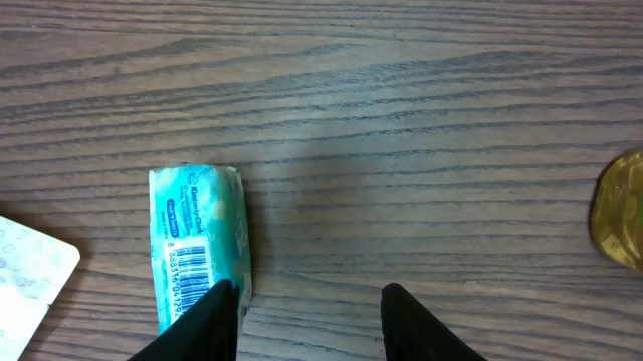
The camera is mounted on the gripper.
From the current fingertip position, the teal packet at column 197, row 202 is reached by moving 4.5 cm left, 1.4 cm up and 3.3 cm forward.
